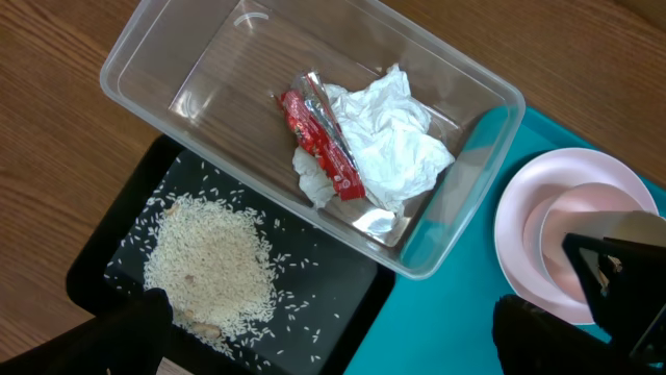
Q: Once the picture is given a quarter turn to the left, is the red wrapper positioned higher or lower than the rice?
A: higher
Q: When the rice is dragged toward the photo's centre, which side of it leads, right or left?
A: right
